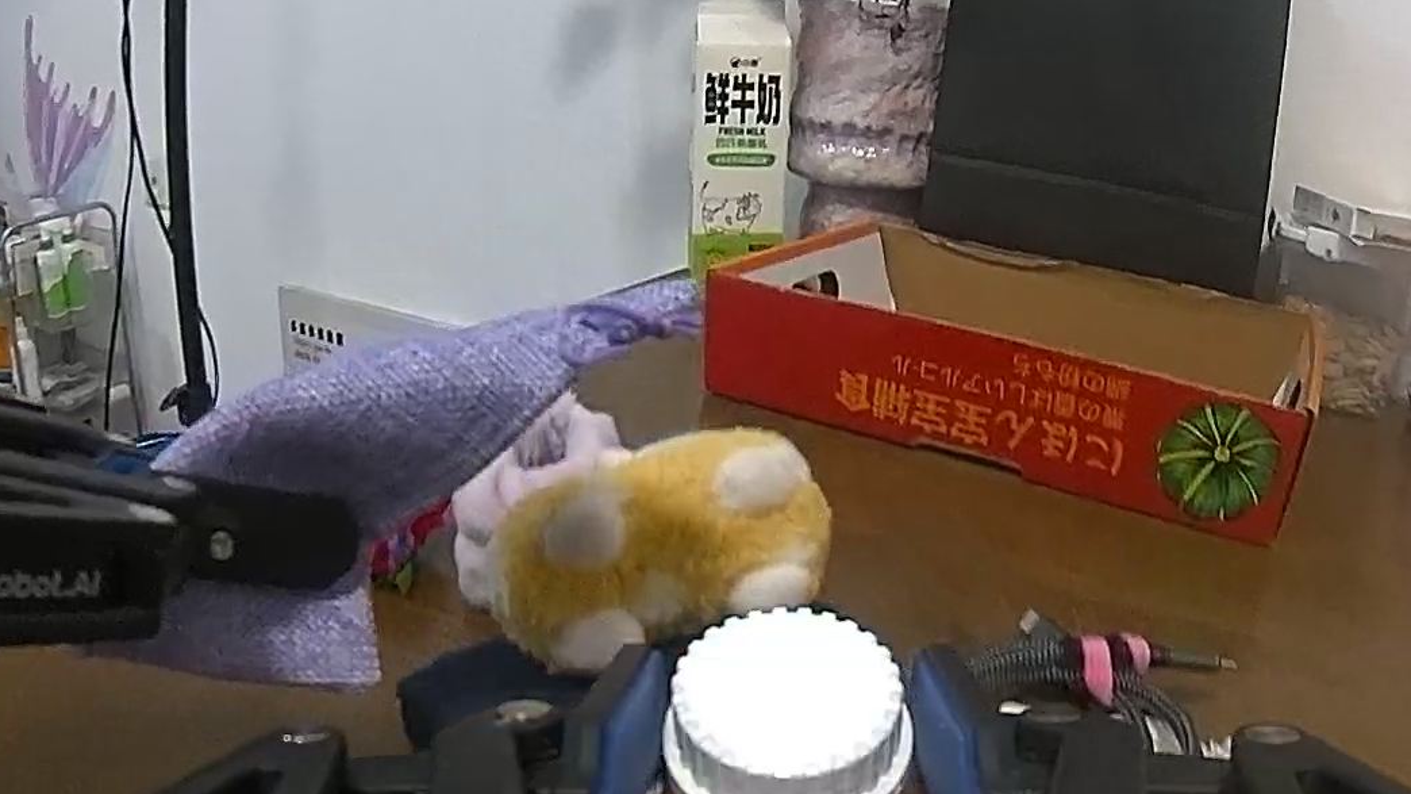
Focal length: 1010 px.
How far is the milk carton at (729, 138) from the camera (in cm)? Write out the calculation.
True span ≈ 7.1 cm
Opposite edges: (692, 137), (786, 141)
Apparent span = √((786 - 692)² + (141 - 137)²) = 94 px
Distance from the camera = focal length × true span / apparent span = 1010 × 7.1 / 94 = 76.3 cm
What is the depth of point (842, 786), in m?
0.129
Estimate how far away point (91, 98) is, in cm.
147.2
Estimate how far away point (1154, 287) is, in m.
0.641
